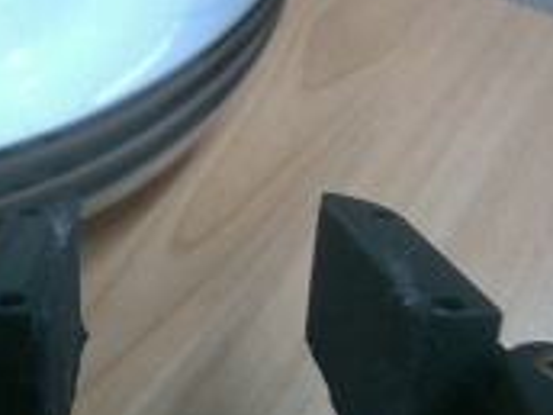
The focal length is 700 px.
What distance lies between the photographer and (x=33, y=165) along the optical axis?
0.355 ft

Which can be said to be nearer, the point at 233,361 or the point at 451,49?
the point at 233,361

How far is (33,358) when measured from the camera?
0.228ft

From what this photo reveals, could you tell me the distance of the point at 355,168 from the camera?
0.559ft

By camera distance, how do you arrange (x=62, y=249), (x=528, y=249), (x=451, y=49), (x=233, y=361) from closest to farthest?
(x=62, y=249) < (x=233, y=361) < (x=528, y=249) < (x=451, y=49)

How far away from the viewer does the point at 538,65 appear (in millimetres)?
198

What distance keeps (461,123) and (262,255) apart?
0.208ft

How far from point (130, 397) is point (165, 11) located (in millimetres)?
98

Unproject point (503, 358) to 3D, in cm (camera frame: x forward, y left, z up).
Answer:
(7.4, -2.2, -1.5)

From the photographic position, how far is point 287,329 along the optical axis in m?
0.143

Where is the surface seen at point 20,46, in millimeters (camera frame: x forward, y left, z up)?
(169, 64, 41)

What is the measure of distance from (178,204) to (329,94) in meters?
0.051

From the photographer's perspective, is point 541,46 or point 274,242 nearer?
point 274,242

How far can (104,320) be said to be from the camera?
0.138 meters

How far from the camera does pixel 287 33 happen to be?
0.642 feet

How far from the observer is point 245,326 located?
0.466 feet

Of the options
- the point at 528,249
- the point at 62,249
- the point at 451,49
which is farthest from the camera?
the point at 451,49

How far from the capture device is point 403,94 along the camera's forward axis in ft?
0.611

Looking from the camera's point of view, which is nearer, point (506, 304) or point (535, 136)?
point (506, 304)

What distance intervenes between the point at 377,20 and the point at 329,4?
0.56 inches

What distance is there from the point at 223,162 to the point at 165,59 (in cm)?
2.8

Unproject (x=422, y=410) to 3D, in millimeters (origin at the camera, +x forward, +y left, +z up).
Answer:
(78, -15, -21)

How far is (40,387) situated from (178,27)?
12.0 cm
